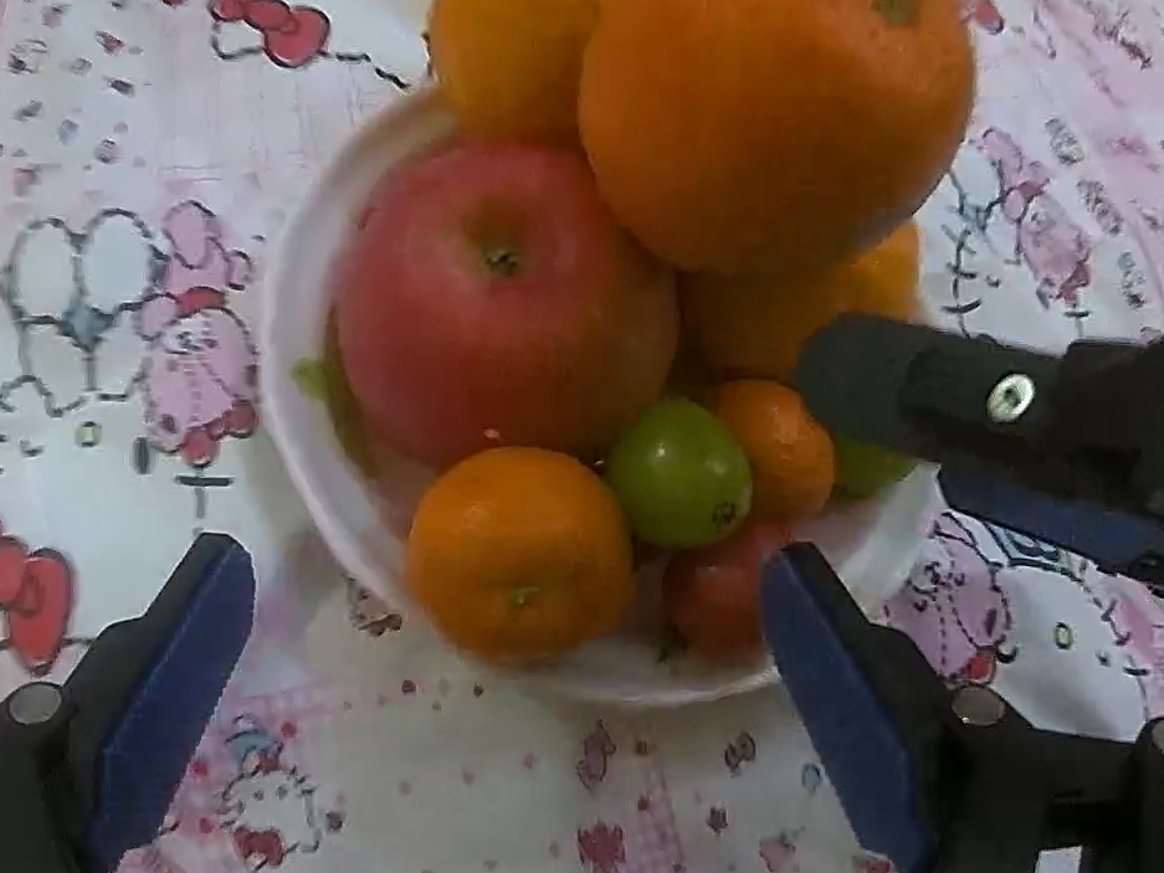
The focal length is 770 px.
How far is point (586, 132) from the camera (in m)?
0.143
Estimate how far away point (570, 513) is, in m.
0.143
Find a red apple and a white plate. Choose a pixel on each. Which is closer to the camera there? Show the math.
Red apple: pixel (496, 308), depth ≈ 15.3 cm
White plate: pixel (868, 538), depth ≈ 18.6 cm
Comparison: 15.3 < 18.6
Closer: red apple
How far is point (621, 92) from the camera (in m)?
0.127
